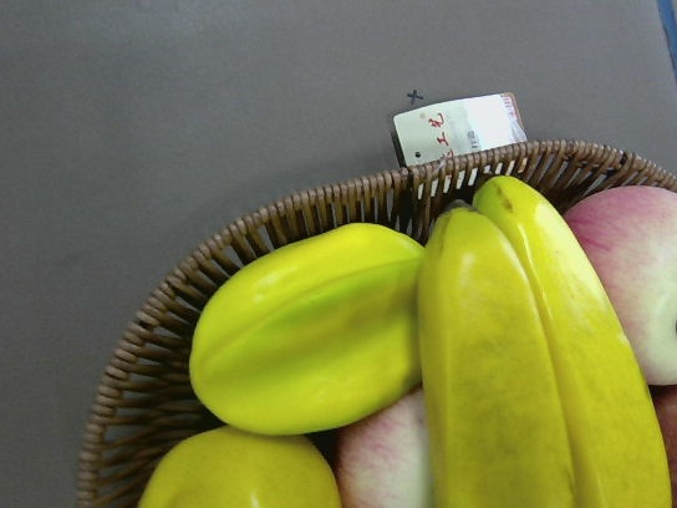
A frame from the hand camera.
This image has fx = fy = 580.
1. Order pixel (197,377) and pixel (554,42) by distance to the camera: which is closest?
Pixel (197,377)
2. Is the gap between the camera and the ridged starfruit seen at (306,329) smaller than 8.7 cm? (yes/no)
No
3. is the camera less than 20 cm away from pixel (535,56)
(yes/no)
No
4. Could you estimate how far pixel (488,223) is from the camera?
Roughly 19.0 cm
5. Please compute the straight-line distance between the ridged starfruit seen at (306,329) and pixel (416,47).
Roughly 16.9 cm
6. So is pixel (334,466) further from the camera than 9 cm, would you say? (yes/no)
Yes
